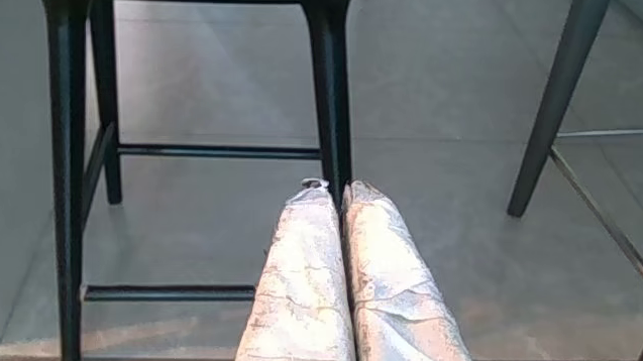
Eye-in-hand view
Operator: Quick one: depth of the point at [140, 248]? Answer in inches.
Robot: Approximately 43.5 inches.
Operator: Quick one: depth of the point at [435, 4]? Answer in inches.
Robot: Approximately 83.8 inches.
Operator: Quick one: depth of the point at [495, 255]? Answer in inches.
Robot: Approximately 45.8 inches.
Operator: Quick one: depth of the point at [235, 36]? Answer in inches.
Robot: Approximately 72.8 inches.
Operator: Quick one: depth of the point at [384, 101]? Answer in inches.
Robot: Approximately 62.8 inches.
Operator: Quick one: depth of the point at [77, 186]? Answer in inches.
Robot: Approximately 30.0 inches.
